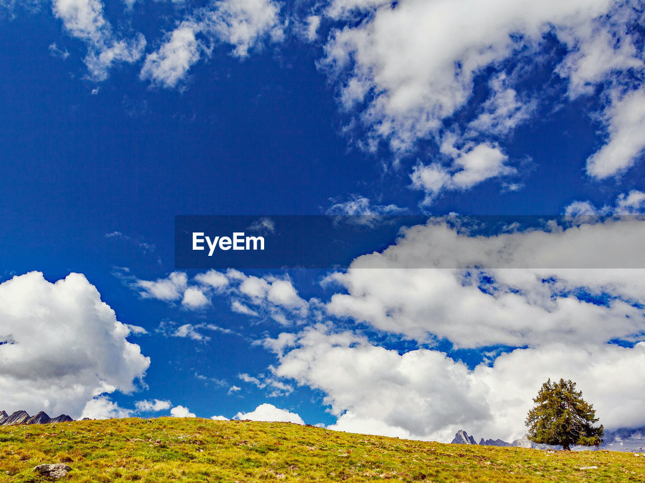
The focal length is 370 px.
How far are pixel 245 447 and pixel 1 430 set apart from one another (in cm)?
2019

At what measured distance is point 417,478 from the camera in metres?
27.0

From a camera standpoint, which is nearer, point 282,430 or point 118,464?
point 118,464

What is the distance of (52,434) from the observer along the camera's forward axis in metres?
28.9

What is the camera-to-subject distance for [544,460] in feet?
119

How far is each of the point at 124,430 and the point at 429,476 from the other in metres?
25.9

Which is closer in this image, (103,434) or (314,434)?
(103,434)

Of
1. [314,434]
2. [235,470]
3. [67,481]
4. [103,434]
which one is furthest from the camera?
[314,434]

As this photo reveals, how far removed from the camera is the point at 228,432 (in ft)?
113

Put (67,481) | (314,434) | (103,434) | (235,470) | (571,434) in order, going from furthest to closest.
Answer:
(571,434) → (314,434) → (103,434) → (235,470) → (67,481)

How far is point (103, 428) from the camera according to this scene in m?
32.4

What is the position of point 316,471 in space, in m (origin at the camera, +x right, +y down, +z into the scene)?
(-0.57, 16.46, 26.40)

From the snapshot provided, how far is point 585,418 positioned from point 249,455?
2459 inches

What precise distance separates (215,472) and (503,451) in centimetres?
3149

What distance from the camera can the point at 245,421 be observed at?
41.4 metres

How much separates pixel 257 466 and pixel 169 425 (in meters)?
13.8

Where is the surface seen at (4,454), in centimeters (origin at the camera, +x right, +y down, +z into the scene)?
(-2150, 1434, 2365)

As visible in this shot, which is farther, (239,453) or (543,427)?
(543,427)

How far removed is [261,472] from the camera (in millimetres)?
25014

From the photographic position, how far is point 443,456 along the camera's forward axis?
34.9 metres

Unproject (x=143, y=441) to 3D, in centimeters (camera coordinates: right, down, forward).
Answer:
(-1465, 1628, 2921)

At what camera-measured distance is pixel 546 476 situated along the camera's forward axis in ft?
102

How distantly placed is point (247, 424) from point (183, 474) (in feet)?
58.8
